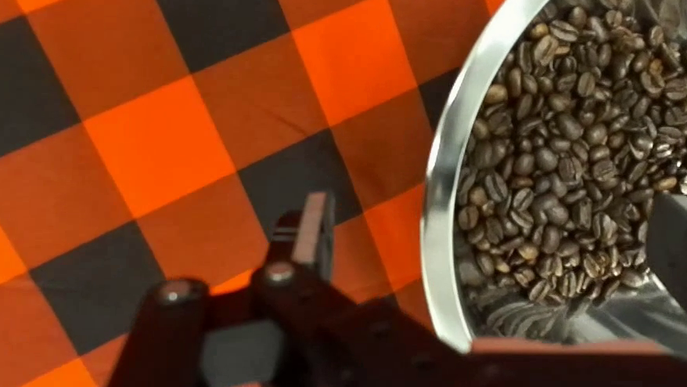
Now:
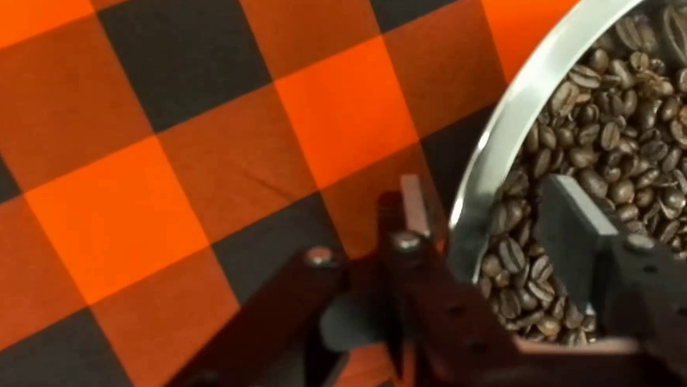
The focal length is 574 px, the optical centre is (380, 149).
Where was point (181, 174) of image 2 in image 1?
[213, 109]
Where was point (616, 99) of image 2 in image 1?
[592, 51]
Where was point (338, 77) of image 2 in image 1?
[347, 29]
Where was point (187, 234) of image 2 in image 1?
[216, 162]
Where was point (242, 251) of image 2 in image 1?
[264, 178]
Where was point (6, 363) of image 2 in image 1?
[68, 264]
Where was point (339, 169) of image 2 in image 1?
[346, 109]
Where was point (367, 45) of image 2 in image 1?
[372, 0]
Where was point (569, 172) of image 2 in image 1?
[549, 116]
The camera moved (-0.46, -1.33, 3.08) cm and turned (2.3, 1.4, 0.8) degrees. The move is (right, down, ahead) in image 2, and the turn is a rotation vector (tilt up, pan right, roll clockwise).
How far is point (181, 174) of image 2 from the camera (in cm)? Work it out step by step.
Match in image 1: (213, 109)
Lens distortion: small
With the camera's turn undone = (213, 109) rotated by (-2.3, -1.4, -0.8) degrees = (198, 134)
Disparity in y = 134 - 174 = -40 px
Pixels from centre = 134 - 149 = -15 px
Depth = (focal length · move down - pixels from centre · move ahead) / disparity = (574 · (-1.33) - (-15) · 3.08) / (-40) = (-763.42 - (-46.2)) / (-40) = -717.22 / (-40) = 17.9 cm
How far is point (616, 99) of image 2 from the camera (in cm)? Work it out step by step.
Match in image 1: (592, 51)
Lens distortion: small
With the camera's turn undone = (592, 51) rotated by (-2.3, -1.4, -0.8) degrees = (574, 72)
Disparity in x = 574 - 616 = -42 px
Pixels from centre = 574 - 380 = 194 px
Depth = (focal length · move right - pixels from centre · move ahead) / disparity = (574 · (-0.46) - 194 · 3.08) / (-42) = (-264.04 - 597.52) / (-42) = -861.56 / (-42) = 20.5 cm
